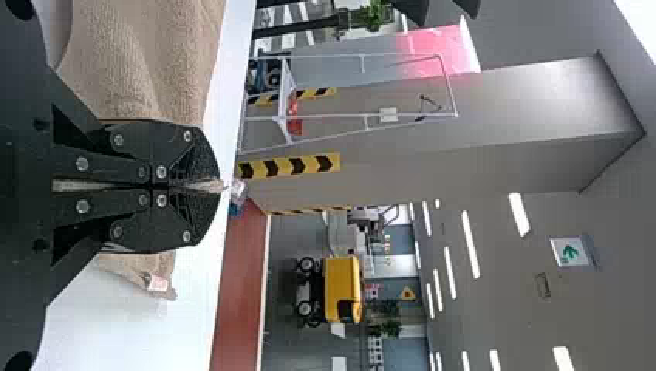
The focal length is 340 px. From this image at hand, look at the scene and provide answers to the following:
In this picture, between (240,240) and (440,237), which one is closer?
(240,240)

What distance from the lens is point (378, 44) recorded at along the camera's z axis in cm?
275.4

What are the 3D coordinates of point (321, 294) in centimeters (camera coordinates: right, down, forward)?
(-14.4, 132.1, 401.0)

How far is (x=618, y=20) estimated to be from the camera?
7.139 ft

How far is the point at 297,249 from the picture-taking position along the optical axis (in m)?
4.280

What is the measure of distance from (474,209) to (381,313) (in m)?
9.364

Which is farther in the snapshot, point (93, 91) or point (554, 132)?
point (554, 132)

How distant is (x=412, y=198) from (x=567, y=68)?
4.709ft

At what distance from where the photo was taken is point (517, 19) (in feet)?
11.918

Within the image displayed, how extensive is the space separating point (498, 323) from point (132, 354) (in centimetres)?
581.1

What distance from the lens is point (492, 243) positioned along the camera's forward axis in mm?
5038

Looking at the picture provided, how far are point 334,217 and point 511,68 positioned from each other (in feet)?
16.888

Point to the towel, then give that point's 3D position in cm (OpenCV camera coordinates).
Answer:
(146,62), at (-19.3, -12.6, 34.5)

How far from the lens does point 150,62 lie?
0.354m

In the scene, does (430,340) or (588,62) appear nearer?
(588,62)

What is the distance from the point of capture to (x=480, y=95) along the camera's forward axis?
7.712 feet

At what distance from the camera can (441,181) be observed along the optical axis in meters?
2.555

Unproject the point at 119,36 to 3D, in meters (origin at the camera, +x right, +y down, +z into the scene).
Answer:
(-0.193, -0.134, 0.301)
